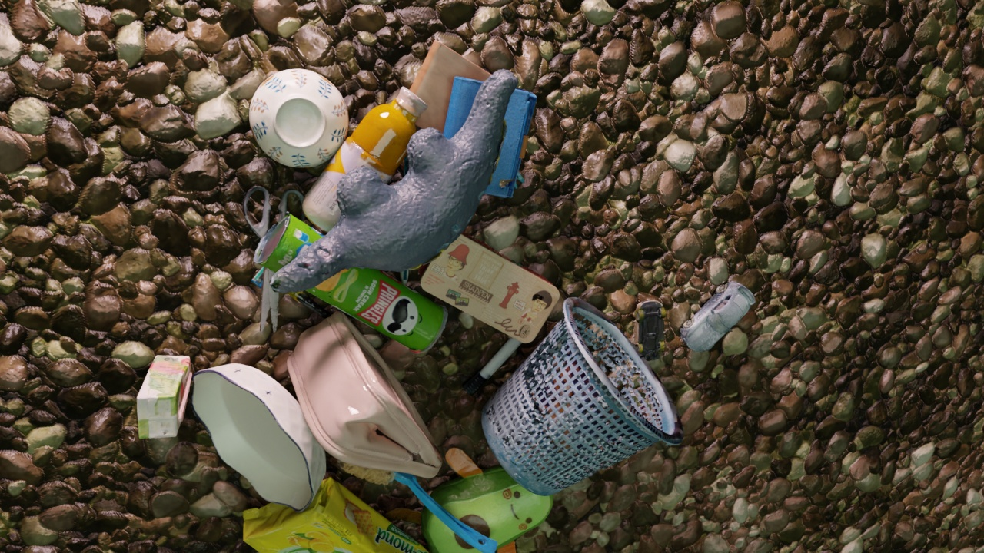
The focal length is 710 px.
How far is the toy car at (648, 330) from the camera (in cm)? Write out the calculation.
Edge pixels: (650, 300), (650, 360)
Actual size across the line of sight ≈ 8.7 cm
Size in the image = 360 - 300 = 60 px
Distance = focal length * actual size / size in the image = 710 * 8.7 / 60 = 102.9 cm
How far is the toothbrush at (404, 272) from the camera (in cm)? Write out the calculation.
Edge pixels: (404, 159), (404, 284)
Actual size across the line of sight ≈ 15.8 cm
Size in the image = 284 - 159 = 125 px
Distance = focal length * actual size / size in the image = 710 * 15.8 / 125 = 89.7 cm
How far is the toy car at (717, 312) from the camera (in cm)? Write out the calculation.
Edge pixels: (688, 347), (747, 288)
Actual size across the line of sight ≈ 12.3 cm
Size in the image = sqrt((747 - 688)^2 + (347 - 288)^2) = 83 px
Distance = focal length * actual size / size in the image = 710 * 12.3 / 83 = 105.2 cm
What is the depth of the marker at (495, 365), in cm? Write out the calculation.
Edge pixels: (466, 392), (518, 340)
Actual size across the line of sight ≈ 10.1 cm
Size in the image = sqrt((518 - 466)^2 + (392 - 340)^2) = 74 px
Distance = focal length * actual size / size in the image = 710 * 10.1 / 74 = 96.9 cm
